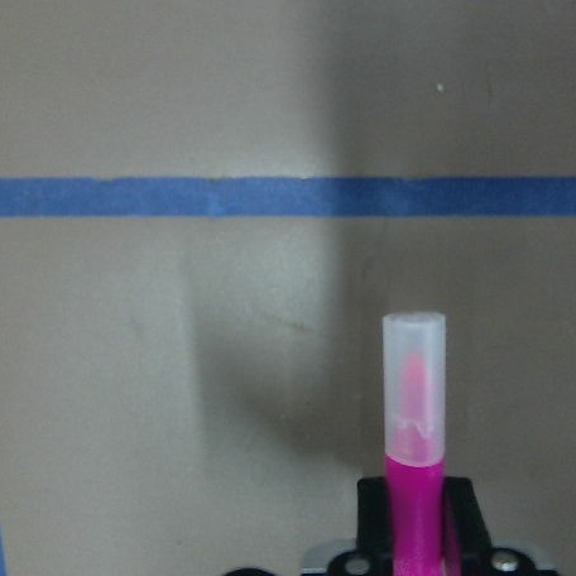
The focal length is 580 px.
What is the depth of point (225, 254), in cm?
16.6
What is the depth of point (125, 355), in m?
0.17
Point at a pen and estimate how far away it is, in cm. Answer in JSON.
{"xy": [413, 337], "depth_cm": 14.0}
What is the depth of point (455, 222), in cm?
16.4
